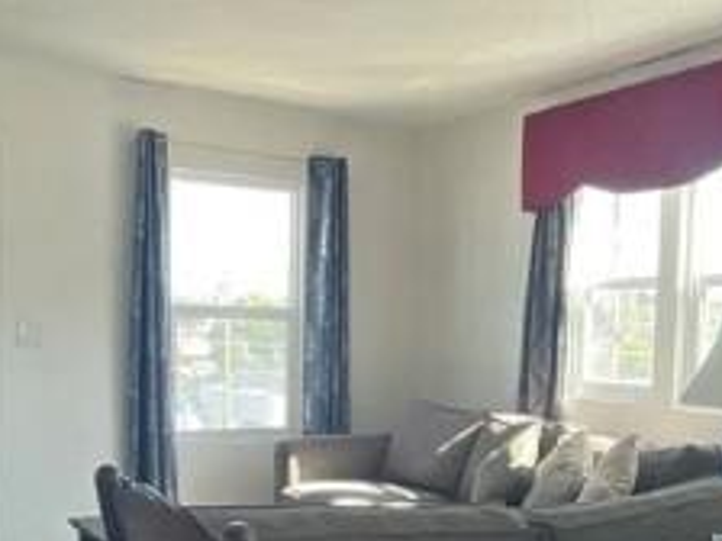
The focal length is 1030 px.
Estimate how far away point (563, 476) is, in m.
4.131
